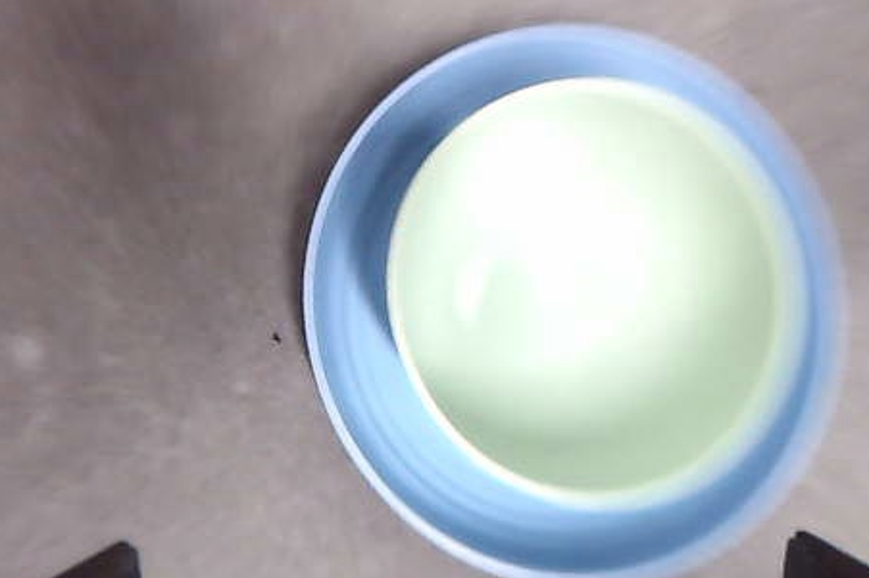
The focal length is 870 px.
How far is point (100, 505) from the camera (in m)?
0.291
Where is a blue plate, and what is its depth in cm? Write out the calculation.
Location: (525, 538)
Opposite edges: (304, 307), (841, 307)
Span in the image = 841 - 304 = 537 px
True span ≈ 20.3 cm
Depth = focal length * true span / span in the image = 870 * 20.3 / 537 = 32.9 cm
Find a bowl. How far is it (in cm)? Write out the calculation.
Location: (591, 523)
Opposite edges: (304, 308), (841, 308)
Span in the image = 841 - 304 = 537 px
True span ≈ 20.2 cm
Depth = focal length * true span / span in the image = 870 * 20.2 / 537 = 32.7 cm
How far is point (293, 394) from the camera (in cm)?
30.9
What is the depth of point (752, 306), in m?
0.310
